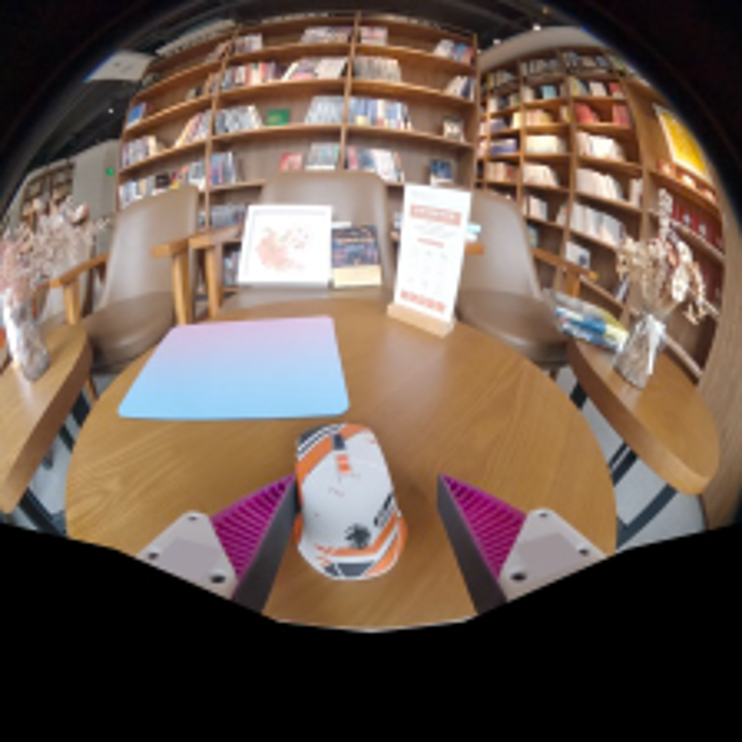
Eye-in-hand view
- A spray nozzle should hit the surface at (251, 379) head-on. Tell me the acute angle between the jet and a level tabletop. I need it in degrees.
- 90 deg
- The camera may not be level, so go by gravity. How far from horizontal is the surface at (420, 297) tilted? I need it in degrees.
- 87 deg
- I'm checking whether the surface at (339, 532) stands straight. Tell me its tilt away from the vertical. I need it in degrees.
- 41 deg
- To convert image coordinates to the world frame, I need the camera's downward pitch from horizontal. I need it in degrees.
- 35 deg
